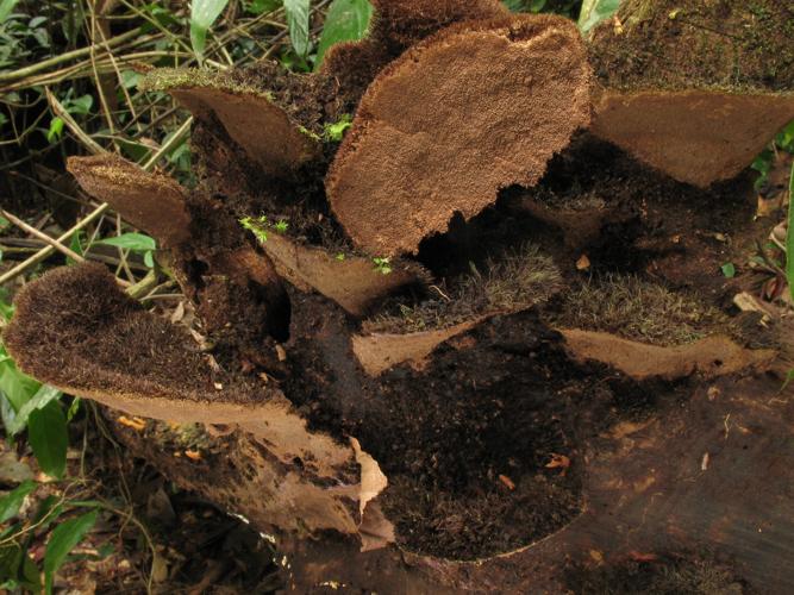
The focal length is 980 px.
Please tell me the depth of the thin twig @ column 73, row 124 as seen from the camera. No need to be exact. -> That's 24 inches.
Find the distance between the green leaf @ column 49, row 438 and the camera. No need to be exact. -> Approximately 20 inches.
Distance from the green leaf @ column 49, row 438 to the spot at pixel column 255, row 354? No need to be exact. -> Around 7 inches, point to point.
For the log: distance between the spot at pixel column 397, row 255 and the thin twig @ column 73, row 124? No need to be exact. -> It's about 14 inches.
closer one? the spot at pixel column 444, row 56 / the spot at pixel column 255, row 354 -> Going with the spot at pixel column 444, row 56.
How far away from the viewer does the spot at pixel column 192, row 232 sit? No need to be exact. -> Roughly 15 inches.
